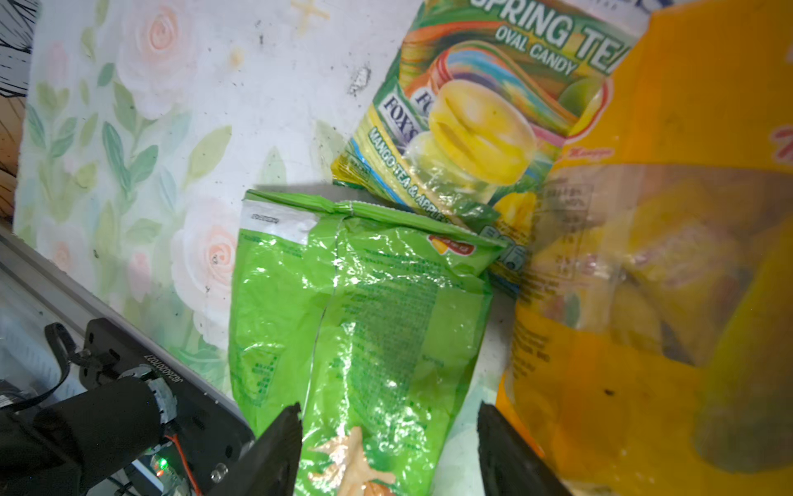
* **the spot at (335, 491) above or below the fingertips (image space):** Below
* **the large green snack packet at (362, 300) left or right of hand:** Left
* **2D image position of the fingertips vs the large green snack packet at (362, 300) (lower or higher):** Lower
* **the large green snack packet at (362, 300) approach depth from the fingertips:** 2.1 in
